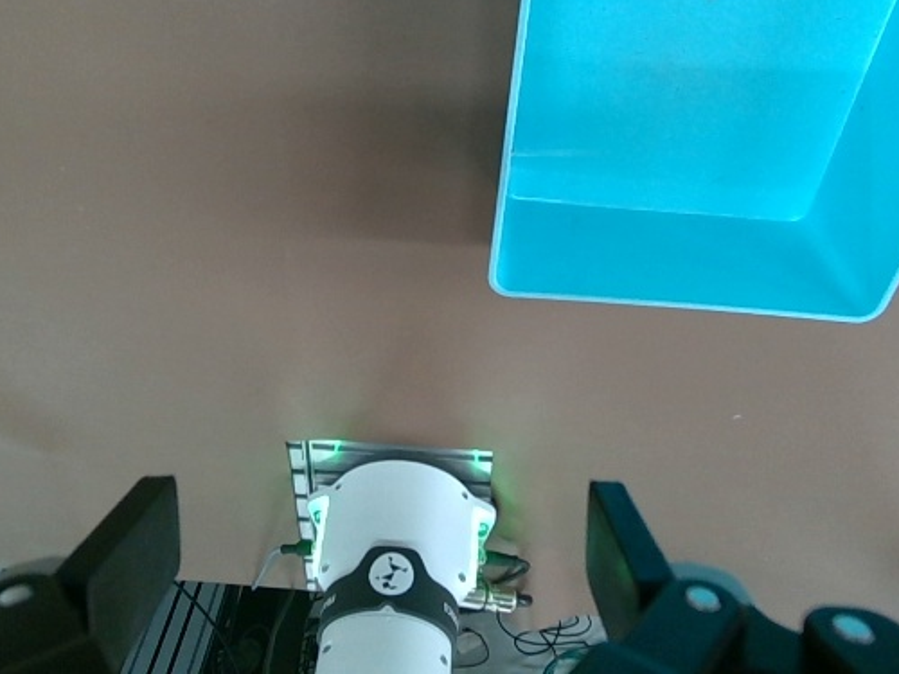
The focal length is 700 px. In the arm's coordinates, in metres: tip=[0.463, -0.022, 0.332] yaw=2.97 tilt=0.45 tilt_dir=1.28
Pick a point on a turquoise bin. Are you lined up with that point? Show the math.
Turquoise bin: pixel (761, 45)
Going straight down, the gripper lands at: (441, 59)
Error right in the image ≈ 0.198 m
Error up in the image ≈ 0.012 m
Image right, in the arm's axes = (cos(yaw), sin(yaw)) = (cos(2.97), sin(2.97)) = (-0.985, 0.171)
Image up, in the arm's axes = (-sin(yaw), cos(yaw)) = (-0.171, -0.985)
Move = error right × image right + error up × image up = 0.198 × (-0.985, 0.171) + 0.012 × (-0.171, -0.985) = (-0.197, 0.022) m
Target = tip + move = (0.463, -0.022) + (-0.197, 0.022) = (0.266, 0.000) m
Distance to move = √((-0.197)² + 0.022²) = 0.198 m
Lined up (within 0.02 m)? 0.198 ≥ 0.02, so no
